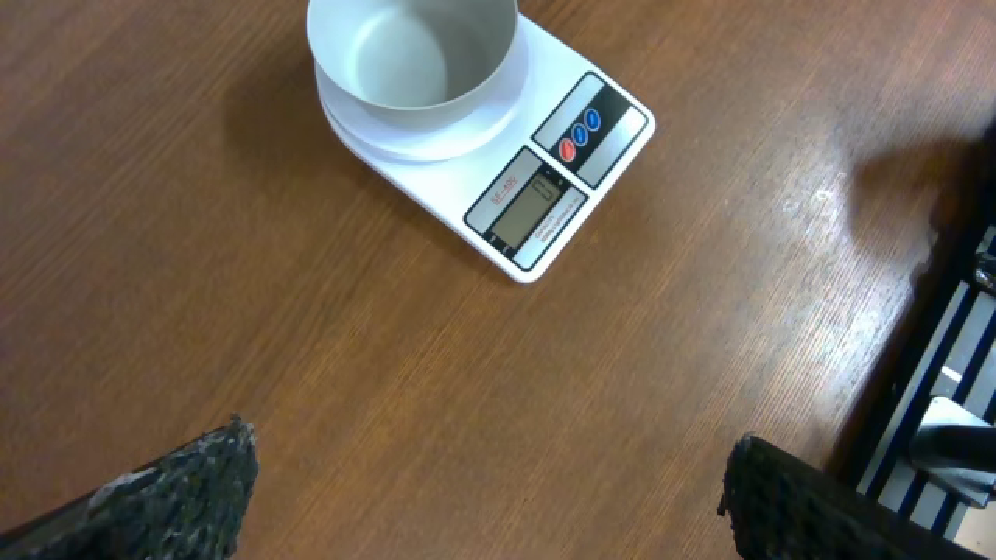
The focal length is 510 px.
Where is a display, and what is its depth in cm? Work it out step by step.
Position in the image: (534, 203)
Edges: (503, 239), (550, 183)
Span in the image = √((550 - 503)² + (239 - 183)²) = 73 px
Actual span ≈ 5.0 cm
Depth = focal length · actual span / span in the image = 510 · 5.0 / 73 = 34.9 cm
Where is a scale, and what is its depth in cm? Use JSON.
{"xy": [509, 171], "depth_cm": 33.4}
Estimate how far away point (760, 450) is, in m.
0.090
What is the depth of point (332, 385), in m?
0.323
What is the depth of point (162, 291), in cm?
33.5
